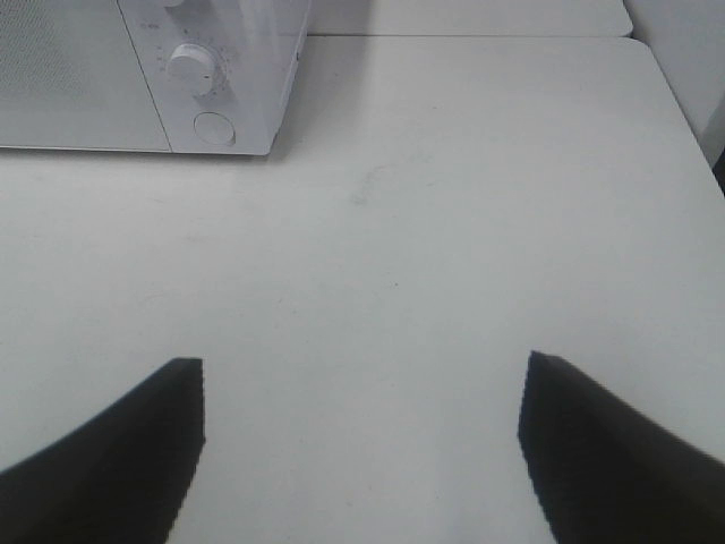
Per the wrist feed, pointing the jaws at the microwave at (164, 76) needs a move up.
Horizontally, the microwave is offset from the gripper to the left.
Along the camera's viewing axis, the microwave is 47 centimetres out.
